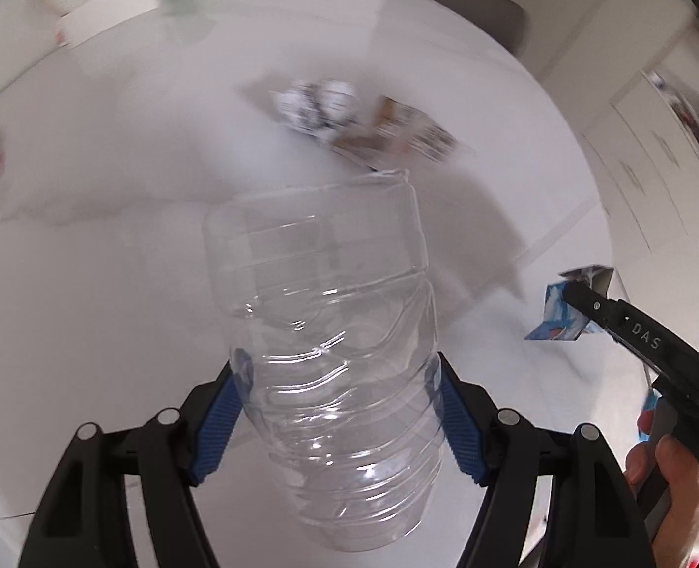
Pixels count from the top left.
What distance separates the spot at column 245, row 349 from the camera in m?
Answer:
0.121 meters
Looking at this photo, what's the depth of the crumpled paper seen at column 318, row 104 in m?
Answer:
0.218 meters
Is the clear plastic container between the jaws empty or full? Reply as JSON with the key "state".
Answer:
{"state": "empty"}
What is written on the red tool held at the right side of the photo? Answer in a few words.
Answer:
The tool is black; it reads "DAS".
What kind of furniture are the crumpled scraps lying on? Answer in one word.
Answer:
Table
